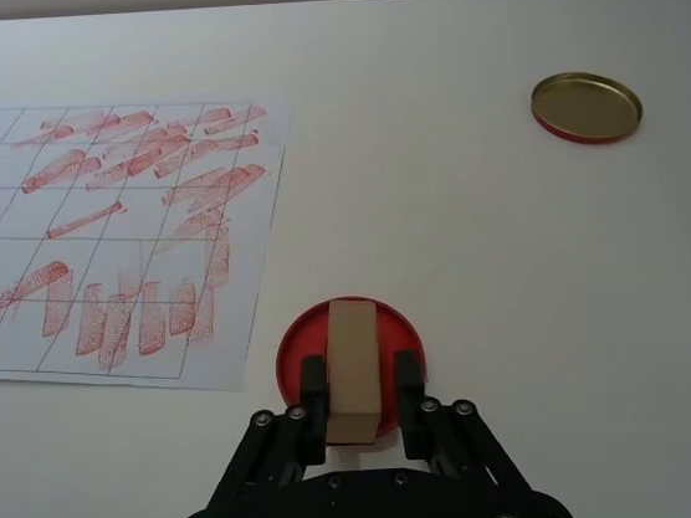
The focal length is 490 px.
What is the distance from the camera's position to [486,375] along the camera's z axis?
21.5 cm

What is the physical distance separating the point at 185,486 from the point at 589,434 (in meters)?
0.163

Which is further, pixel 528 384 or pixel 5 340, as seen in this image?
pixel 5 340

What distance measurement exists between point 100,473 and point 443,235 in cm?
19.1

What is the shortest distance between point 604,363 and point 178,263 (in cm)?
21.0

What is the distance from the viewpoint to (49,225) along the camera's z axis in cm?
27.5

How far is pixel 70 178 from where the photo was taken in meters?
0.296

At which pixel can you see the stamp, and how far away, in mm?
[353, 367], 165 mm

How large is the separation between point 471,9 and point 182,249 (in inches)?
11.48

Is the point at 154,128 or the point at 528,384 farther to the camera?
the point at 154,128

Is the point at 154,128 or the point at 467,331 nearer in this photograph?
the point at 467,331

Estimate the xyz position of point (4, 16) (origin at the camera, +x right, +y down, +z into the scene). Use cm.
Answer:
(-29.2, -20.8, 40.9)

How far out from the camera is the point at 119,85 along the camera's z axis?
0.345 meters

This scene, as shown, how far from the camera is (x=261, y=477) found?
0.127m

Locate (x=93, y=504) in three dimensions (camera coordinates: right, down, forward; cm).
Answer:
(-9.8, 9.6, 19.2)

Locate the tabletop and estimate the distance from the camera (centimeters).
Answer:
[508, 256], 25.1 centimeters

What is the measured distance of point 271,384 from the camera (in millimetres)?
217

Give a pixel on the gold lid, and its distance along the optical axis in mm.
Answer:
(585, 106), 306 mm

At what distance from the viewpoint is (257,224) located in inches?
10.59

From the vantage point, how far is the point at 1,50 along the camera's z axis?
0.378m
